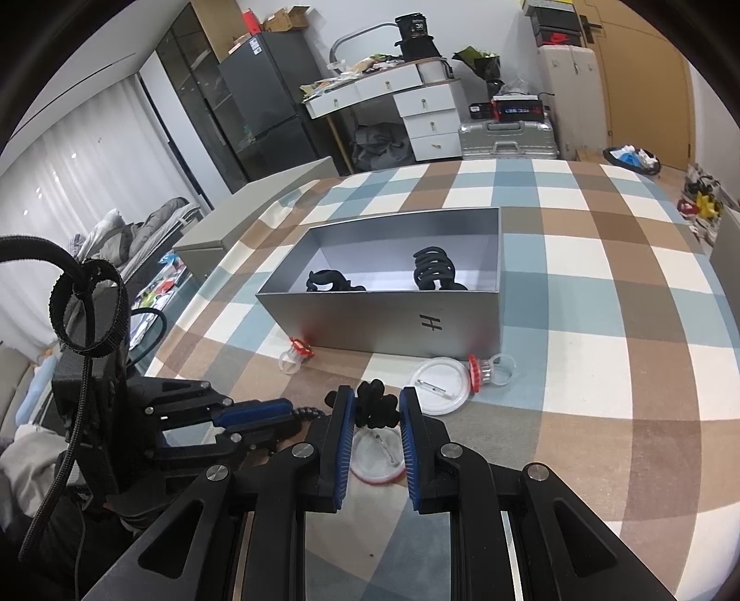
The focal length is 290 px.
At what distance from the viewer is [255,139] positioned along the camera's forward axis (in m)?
1.74

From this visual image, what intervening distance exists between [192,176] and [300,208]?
2.92 meters

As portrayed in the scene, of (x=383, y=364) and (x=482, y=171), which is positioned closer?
(x=383, y=364)

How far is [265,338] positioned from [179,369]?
147mm

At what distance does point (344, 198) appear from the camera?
47.2 centimetres

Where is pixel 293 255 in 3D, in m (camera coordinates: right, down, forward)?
(-0.077, -0.059, 0.245)

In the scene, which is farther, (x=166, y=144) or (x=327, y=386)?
(x=166, y=144)

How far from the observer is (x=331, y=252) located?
0.908 feet

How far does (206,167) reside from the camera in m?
2.20

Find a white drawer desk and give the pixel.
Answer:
(416,107)

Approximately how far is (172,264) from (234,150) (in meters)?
1.76

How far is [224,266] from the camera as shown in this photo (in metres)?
0.42

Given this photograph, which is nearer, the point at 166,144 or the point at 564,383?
the point at 564,383

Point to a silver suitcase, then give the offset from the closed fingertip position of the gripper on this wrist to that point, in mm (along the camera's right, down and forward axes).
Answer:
(507,137), offset (579, -868, 863)

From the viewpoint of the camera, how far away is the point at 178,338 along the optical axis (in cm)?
34.7

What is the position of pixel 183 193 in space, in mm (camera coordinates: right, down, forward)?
(-2194, -1440, 2416)

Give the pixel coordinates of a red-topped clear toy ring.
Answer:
(488, 370)

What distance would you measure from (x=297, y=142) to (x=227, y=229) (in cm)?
163.7

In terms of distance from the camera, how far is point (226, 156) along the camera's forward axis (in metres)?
2.04

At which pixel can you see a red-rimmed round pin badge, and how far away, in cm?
(377,458), 15.5 cm

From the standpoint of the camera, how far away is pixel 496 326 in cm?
14.7
